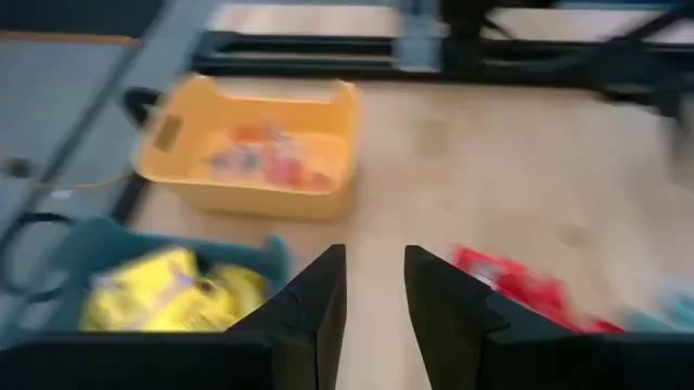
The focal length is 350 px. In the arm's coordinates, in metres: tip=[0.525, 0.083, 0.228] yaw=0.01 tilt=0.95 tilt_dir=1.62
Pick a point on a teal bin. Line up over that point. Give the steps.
Teal bin: pixel (100, 245)
Going straight down, the gripper lands at: (378, 371)
Error right in the image ≈ -0.237 m
Error up in the image ≈ 0.090 m
Image right, in the arm's axes = (cos(yaw), sin(yaw)) = (cos(0.01), sin(0.01)) = (1.000, 0.010)
Image up, in the arm's axes = (-sin(yaw), cos(yaw)) = (-0.010, 1.000)
Move = error right × image right + error up × image up = -0.237 × (1.000, 0.010) + 0.090 × (-0.010, 1.000) = (-0.238, 0.088) m
Goal = tip + move = (0.525, 0.083) + (-0.238, 0.088) = (0.287, 0.171) m
Distance to move = √((-0.238)² + 0.088²) = 0.254 m
Lined up before the move (within 0.02 m)? 0.254 ≥ 0.02, so no
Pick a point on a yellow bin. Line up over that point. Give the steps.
Yellow bin: pixel (198, 113)
Going straight down, the gripper lands at: (378, 371)
Error right in the image ≈ -0.191 m
Error up in the image ≈ 0.257 m
Image right, in the arm's axes = (cos(yaw), sin(yaw)) = (cos(0.01), sin(0.01)) = (1.000, 0.010)
Image up, in the arm's axes = (-sin(yaw), cos(yaw)) = (-0.010, 1.000)
Move = error right × image right + error up × image up = -0.191 × (1.000, 0.010) + 0.257 × (-0.010, 1.000) = (-0.194, 0.255) m
Goal = tip + move = (0.525, 0.083) + (-0.194, 0.255) = (0.331, 0.338) m
Distance to move = √((-0.194)² + 0.255²) = 0.320 m
Lined up before the move (within 0.02 m)? 0.320 ≥ 0.02, so no
